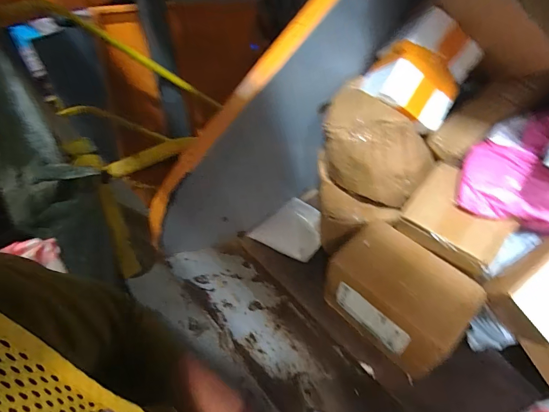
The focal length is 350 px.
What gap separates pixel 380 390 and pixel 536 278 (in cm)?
28.3

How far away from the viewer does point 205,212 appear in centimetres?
64.3

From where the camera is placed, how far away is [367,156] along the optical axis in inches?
22.95

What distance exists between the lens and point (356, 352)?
59.8 cm

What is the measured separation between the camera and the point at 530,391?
564 millimetres

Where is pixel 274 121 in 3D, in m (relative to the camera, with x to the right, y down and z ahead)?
(-0.001, -0.153, 0.630)

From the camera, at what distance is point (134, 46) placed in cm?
121.1

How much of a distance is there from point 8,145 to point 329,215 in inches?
34.45

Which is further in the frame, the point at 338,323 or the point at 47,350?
the point at 338,323

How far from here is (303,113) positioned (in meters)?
0.65

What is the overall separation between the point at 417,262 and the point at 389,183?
14.2cm

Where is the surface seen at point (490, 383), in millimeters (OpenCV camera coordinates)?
(352, 289, 566)

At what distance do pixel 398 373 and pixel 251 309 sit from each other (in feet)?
0.88

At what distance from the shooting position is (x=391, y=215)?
637mm

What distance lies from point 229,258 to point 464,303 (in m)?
0.41

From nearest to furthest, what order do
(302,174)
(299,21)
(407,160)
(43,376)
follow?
(43,376) < (299,21) < (407,160) < (302,174)

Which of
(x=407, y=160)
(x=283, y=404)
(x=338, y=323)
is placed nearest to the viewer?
(x=283, y=404)

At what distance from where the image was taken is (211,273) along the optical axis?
2.016 ft

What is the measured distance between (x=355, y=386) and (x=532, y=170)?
414 mm

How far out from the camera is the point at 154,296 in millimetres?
550

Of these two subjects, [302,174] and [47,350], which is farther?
[302,174]

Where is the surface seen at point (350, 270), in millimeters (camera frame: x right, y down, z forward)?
(124, 105, 568)

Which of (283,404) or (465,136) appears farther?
(465,136)
